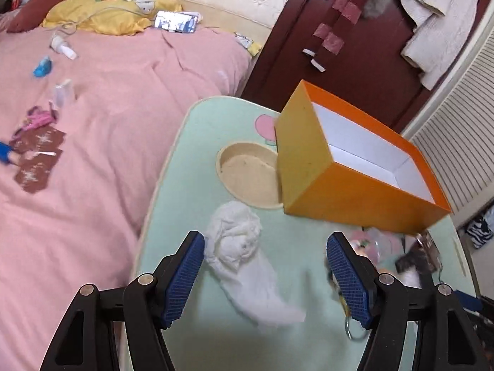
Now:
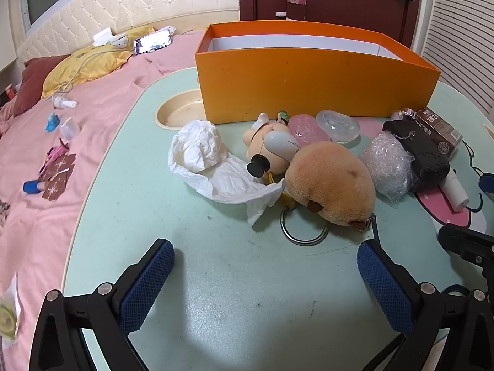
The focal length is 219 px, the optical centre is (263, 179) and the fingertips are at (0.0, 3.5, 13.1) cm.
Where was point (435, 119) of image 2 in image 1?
[431, 244]
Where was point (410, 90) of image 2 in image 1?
[424, 217]
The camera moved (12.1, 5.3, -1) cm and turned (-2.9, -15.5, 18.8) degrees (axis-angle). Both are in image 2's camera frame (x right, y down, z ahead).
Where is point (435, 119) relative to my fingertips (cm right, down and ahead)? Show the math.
Same point in image 1: (431, 244)
Lens distortion: too large to triangulate
Estimated depth ≈ 16.5 cm
Right of the camera ≈ 17.4 cm
Down from the camera ≈ -6.1 cm
Offset = (right, down, depth) − fingertips = (17.4, -6.1, 16.5) − (0.0, 3.5, 13.1) = (17.4, -9.6, 3.4) cm
Between the fingers? no
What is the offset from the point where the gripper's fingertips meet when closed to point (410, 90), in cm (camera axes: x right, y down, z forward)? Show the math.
Same point in image 1: (424, 217)
Lens distortion: too large to triangulate
Estimated depth ≈ 16.2 cm
Right of the camera ≈ 14.0 cm
Down from the camera ≈ -8.5 cm
Offset = (right, down, depth) − fingertips = (14.0, -8.5, 16.2) − (0.0, 3.5, 13.1) = (14.0, -12.0, 3.1) cm
Between the fingers? no
